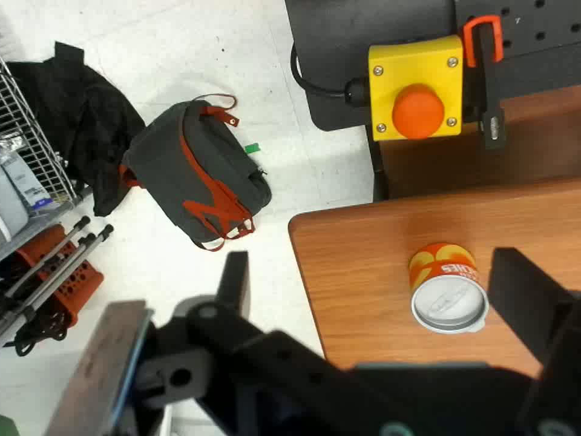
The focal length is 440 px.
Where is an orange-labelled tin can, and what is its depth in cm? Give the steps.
Pixel: (449, 303)
Opposite edges: (446, 243), (450, 333)
Size in the image = √((450 - 446)² + (333 - 243)²) = 90 px
Physical size ≈ 8.5 cm
Depth = focal length × physical size / size in the image = 440 × 8.5 / 90 = 41.6 cm
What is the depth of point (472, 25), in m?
0.373
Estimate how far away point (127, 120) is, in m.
1.369
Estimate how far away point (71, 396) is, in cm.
8.6
